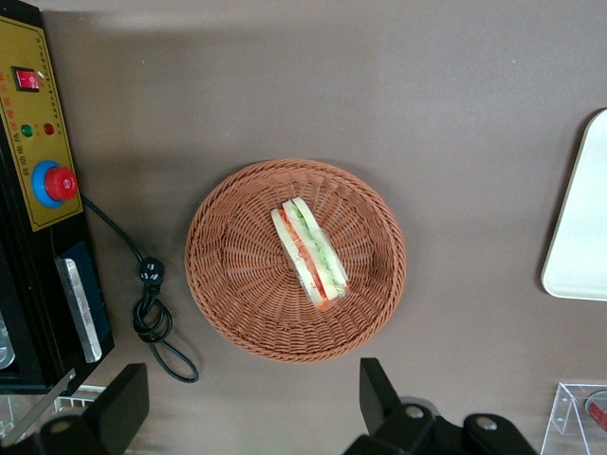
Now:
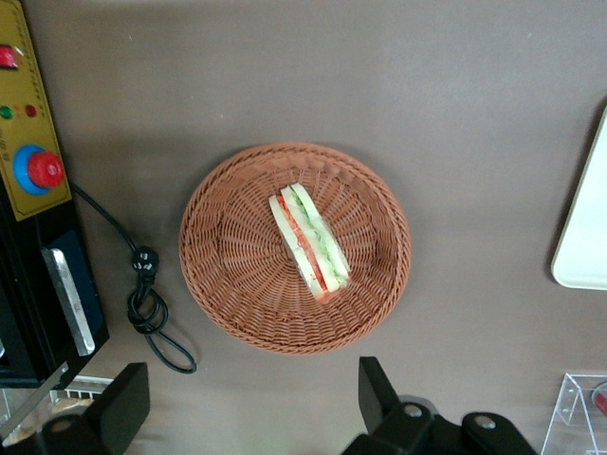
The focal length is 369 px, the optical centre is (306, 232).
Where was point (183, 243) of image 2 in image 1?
[189, 253]
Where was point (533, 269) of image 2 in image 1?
[524, 280]
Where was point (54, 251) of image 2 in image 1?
[66, 261]
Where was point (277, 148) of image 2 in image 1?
[279, 164]
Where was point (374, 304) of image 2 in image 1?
[371, 313]
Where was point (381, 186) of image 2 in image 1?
[377, 200]
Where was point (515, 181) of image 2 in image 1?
[504, 196]
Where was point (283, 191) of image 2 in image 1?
[284, 204]
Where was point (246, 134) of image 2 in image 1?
[250, 151]
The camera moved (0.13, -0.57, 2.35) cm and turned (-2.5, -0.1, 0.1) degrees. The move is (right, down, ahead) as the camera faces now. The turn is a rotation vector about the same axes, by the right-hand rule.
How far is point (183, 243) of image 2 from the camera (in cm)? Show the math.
In image 1: (189, 253)
Lens distortion: small
Corrected for the turn = (189, 253) rotated by (2.5, 0.1, -0.1) degrees = (190, 237)
Disparity in x = 190 − 183 = 7 px, too small to triangulate
Estimated depth ≈ 46.5 cm
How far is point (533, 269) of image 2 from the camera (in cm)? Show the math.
In image 1: (524, 280)
Lens distortion: small
Corrected for the turn = (524, 280) rotated by (2.5, 0.1, -0.1) degrees = (524, 263)
Disparity in x = 524 − 533 = -9 px, too small to triangulate
Estimated depth ≈ 51.8 cm
